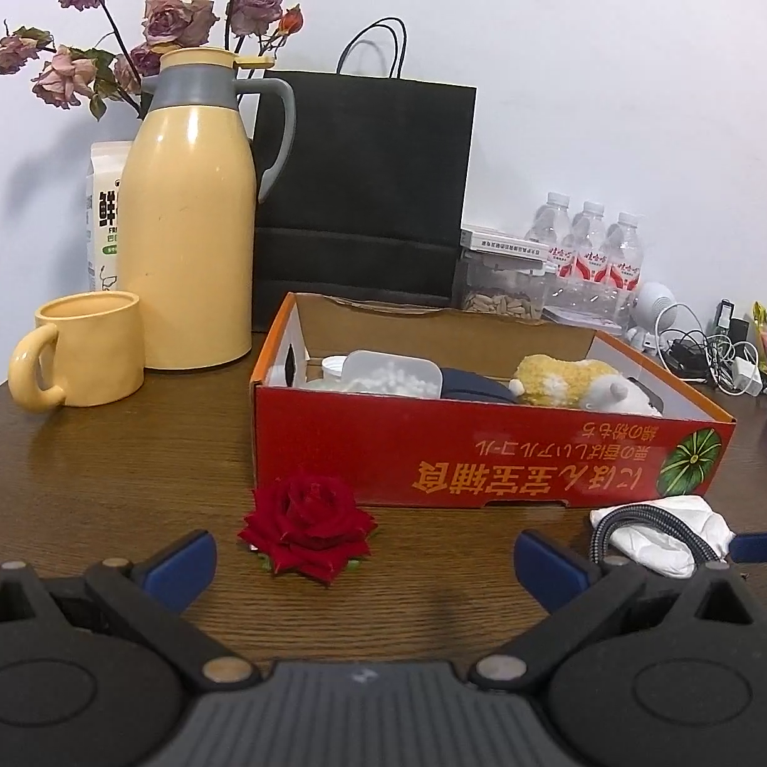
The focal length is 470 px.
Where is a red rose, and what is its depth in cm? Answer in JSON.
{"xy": [307, 530], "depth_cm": 20.0}
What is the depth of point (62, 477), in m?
0.248
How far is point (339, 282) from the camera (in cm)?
53.8
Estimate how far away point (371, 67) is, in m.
0.510
